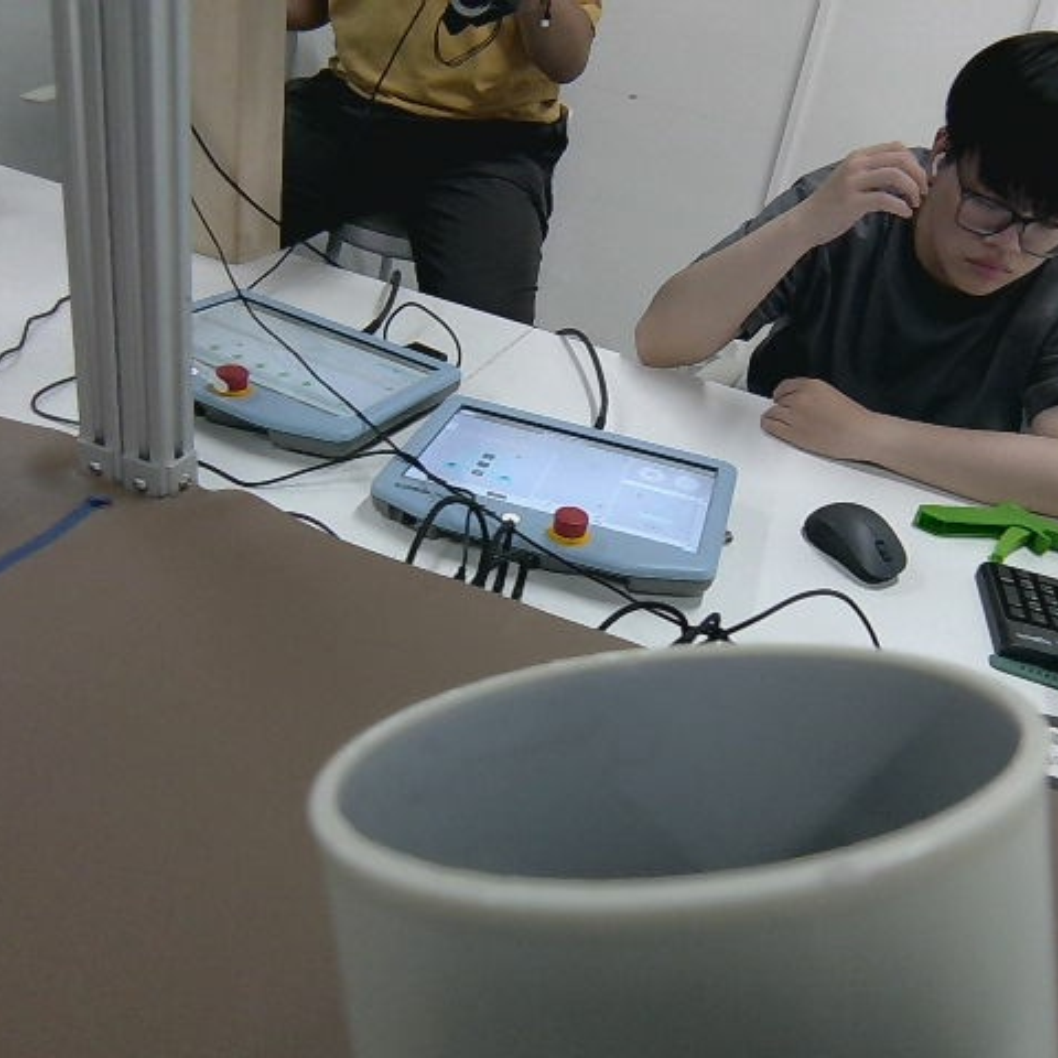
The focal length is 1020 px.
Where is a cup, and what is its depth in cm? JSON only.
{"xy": [679, 849], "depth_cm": 15.6}
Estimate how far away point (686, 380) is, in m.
1.249
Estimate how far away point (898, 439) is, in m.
1.105
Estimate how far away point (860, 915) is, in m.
0.092
